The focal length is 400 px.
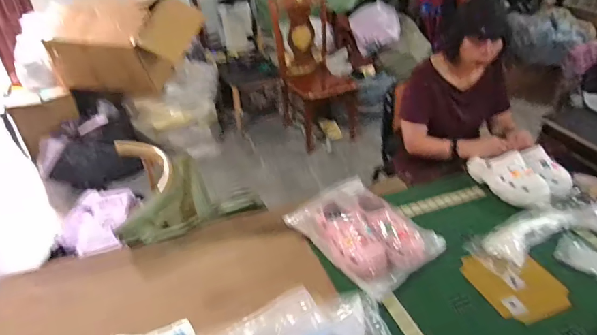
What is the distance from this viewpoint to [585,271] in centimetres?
112.5

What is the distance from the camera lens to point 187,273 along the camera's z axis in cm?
121.4

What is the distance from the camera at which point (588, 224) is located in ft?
4.088

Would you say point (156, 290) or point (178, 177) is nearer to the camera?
point (156, 290)

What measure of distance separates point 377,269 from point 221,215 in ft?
1.765

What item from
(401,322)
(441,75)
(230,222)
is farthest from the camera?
(441,75)

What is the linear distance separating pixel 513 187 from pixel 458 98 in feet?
1.598

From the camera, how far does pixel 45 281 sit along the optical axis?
1.071 metres

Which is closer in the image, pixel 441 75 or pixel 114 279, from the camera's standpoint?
pixel 114 279

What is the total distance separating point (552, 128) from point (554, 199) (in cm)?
52.6

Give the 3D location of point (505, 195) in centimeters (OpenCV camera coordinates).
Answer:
(71.6, 9.8, 138.4)

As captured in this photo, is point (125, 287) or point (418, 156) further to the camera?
point (418, 156)

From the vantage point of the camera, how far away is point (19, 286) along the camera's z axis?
3.398ft

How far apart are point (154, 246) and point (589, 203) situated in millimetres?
1335

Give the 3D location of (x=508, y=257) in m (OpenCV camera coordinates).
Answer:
(0.589, 0.252, 1.124)

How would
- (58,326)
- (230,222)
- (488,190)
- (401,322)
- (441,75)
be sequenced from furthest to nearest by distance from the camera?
(441,75)
(488,190)
(230,222)
(58,326)
(401,322)

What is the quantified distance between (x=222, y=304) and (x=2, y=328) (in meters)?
0.550

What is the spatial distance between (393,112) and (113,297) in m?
1.482

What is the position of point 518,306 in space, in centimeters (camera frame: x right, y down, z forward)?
(55.7, 35.1, 101.3)

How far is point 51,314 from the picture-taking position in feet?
3.475

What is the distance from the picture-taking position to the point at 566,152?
5.519 feet

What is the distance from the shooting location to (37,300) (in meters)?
1.051

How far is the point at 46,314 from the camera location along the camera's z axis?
1.053 meters
